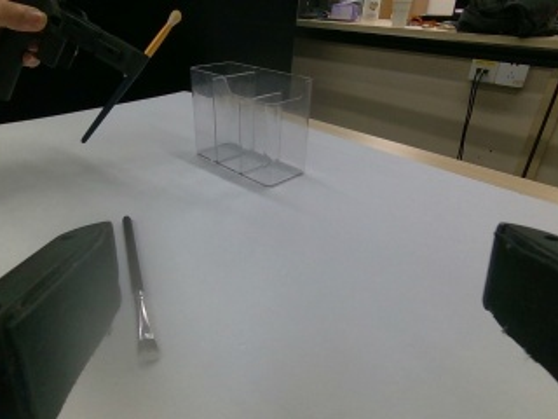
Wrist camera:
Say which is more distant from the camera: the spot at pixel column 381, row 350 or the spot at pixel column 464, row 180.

spot at pixel column 464, row 180

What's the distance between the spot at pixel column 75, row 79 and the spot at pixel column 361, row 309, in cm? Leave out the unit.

96.2

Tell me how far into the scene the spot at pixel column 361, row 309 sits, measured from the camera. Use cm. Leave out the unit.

24.0

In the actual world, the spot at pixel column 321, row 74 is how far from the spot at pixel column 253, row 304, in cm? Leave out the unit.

165.2

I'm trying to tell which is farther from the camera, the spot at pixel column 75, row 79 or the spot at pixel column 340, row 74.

spot at pixel column 340, row 74

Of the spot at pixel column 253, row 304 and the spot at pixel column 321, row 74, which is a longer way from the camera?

spot at pixel column 321, row 74

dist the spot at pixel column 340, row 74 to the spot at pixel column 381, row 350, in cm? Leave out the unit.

162.0

